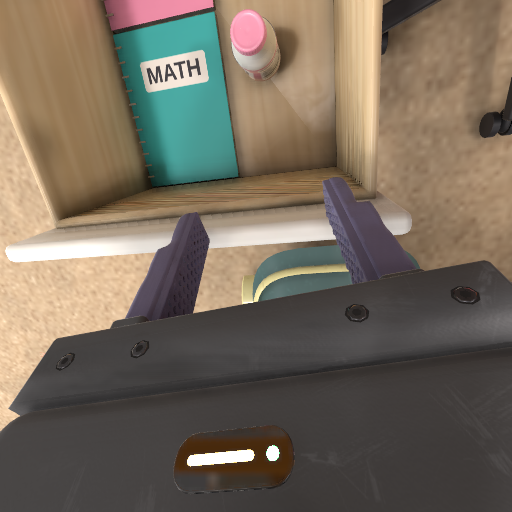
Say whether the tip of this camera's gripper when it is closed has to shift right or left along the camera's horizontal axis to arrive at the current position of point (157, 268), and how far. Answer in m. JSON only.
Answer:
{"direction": "left", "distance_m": 0.044}

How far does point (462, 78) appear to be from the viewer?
24.11 inches

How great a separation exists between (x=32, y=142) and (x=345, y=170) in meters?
0.302

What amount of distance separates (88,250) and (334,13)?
36.2cm

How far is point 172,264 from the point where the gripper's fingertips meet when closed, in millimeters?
58

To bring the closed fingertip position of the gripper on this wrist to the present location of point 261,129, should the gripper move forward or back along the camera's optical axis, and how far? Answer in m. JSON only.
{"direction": "forward", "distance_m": 0.231}

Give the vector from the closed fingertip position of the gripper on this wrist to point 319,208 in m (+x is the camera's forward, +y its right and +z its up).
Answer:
(0.061, 0.045, 0.013)

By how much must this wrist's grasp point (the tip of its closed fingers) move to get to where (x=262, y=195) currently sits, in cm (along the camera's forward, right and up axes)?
(9.9, 0.3, 3.1)

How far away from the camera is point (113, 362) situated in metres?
0.066

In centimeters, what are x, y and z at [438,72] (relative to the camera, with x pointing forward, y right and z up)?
(61.4, 40.0, 40.2)

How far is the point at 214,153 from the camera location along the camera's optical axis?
15.44 inches

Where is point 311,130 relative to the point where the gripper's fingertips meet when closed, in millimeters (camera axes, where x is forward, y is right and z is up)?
(222, 71, 144)

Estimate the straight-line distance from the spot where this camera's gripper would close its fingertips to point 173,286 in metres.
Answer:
0.066

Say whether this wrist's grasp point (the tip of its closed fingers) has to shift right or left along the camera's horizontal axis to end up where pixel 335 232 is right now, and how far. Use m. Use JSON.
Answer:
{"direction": "right", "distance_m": 0.033}

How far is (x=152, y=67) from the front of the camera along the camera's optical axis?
362 millimetres

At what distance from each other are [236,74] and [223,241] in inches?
10.85

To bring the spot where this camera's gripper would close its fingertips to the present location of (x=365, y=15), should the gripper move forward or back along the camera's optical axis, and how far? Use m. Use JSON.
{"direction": "forward", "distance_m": 0.033}

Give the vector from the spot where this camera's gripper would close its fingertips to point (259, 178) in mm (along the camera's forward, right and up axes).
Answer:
(222, 1, 80)

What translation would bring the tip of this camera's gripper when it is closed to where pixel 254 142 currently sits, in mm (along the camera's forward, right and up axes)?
(238, -5, 134)

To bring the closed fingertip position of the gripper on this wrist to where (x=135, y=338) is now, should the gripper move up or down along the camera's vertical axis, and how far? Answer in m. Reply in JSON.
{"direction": "down", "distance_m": 0.044}
